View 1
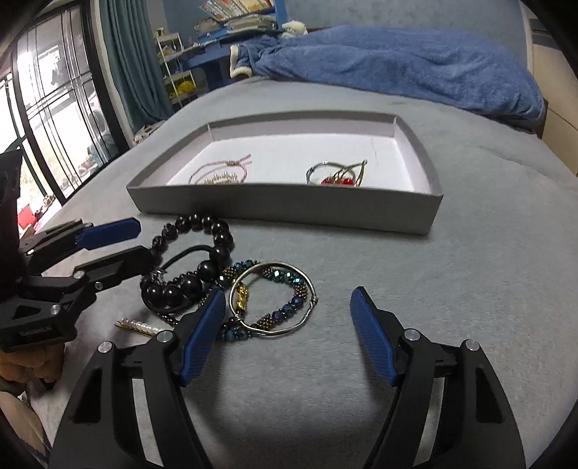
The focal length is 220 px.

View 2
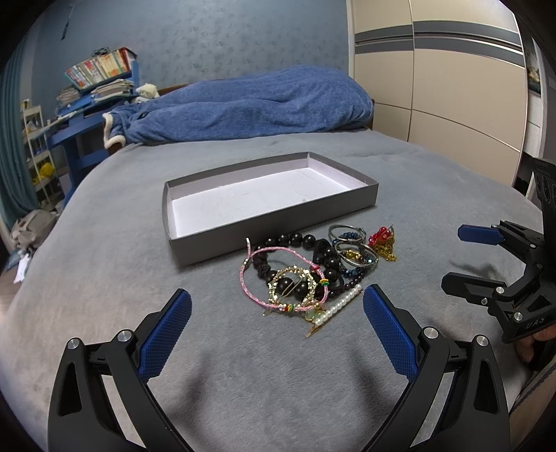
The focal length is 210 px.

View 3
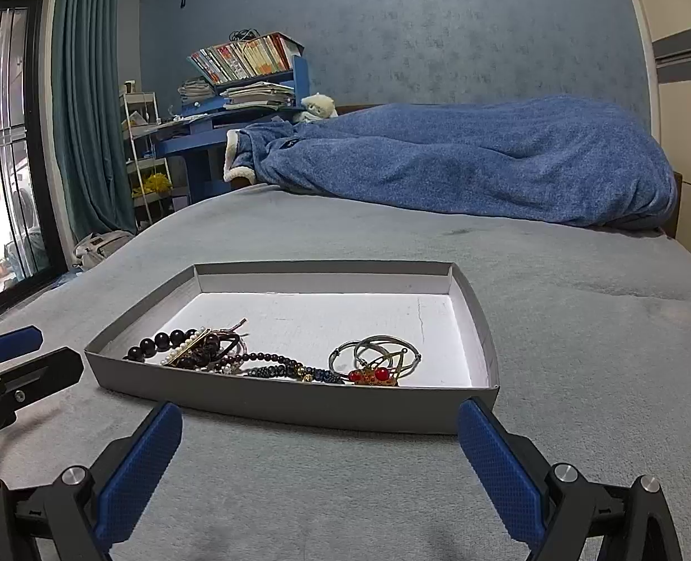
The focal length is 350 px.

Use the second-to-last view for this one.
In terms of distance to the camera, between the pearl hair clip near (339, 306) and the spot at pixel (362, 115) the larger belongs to the spot at pixel (362, 115).
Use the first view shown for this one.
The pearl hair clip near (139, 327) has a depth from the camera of 11.5 cm.
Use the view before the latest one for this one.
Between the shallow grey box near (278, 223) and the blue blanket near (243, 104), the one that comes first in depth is the shallow grey box.
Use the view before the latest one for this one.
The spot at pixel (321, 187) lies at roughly 35.9 cm from the camera.
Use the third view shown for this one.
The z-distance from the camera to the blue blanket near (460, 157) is 86.3 cm.
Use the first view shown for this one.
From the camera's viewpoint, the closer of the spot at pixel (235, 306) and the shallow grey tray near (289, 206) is the spot at pixel (235, 306).
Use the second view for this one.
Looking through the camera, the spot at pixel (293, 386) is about 11.2 cm away.
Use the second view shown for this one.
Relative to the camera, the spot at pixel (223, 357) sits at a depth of 13.0 cm.
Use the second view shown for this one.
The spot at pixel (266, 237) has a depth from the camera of 23.6 cm.
